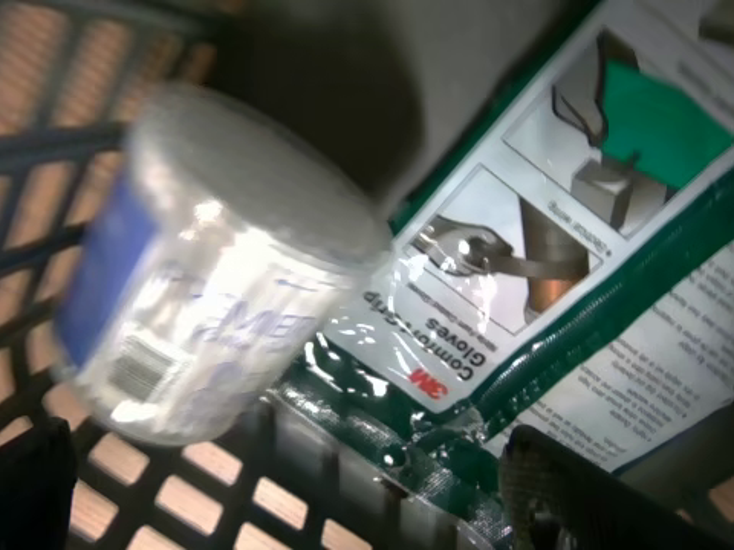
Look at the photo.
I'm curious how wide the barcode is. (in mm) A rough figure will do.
12

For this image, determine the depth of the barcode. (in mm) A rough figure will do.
133

